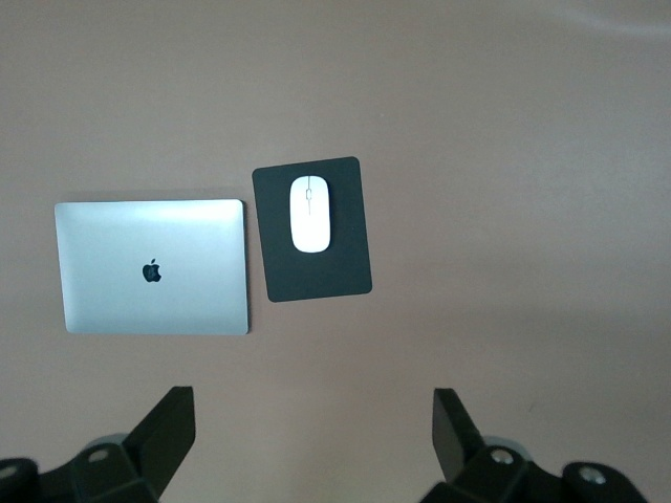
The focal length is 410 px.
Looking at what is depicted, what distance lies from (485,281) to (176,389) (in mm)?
548

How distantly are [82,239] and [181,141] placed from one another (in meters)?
0.225

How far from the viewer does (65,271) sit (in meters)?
0.652

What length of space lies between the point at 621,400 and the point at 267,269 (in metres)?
0.589

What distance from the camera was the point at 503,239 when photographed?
613mm

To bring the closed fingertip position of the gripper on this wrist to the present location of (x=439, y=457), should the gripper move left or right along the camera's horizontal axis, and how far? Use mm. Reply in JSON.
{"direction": "right", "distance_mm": 46}

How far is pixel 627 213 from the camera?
59.8cm

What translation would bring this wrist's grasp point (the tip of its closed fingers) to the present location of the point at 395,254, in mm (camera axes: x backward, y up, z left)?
(-460, 65, -98)

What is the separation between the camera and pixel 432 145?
1.981 ft

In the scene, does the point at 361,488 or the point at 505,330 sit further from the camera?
the point at 361,488

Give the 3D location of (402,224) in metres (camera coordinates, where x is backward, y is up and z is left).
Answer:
(-0.619, 0.048, -0.096)

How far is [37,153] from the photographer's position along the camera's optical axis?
2.100ft

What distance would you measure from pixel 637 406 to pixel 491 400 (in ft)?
0.740

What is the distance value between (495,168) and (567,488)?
1.863ft

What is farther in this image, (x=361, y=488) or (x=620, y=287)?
(x=361, y=488)

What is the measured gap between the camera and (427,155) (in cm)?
60.6

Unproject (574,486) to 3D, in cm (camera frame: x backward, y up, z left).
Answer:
(-9.4, -5.4, -5.5)

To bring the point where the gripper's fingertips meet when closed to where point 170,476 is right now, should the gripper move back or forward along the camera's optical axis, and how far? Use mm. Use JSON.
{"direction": "back", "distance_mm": 32}

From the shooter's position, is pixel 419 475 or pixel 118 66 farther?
pixel 419 475

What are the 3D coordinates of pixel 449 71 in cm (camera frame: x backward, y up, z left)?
(-59.1, 27.0, -16.2)

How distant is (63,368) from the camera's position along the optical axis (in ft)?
2.220

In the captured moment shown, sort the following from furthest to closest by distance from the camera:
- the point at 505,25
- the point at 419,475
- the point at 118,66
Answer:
the point at 419,475, the point at 118,66, the point at 505,25

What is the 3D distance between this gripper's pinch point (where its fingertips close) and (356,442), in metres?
0.555

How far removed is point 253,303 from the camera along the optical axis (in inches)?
25.40

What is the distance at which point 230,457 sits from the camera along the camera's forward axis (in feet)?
2.221

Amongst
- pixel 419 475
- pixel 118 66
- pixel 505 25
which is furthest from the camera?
pixel 419 475

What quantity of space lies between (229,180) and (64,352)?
40.4 cm
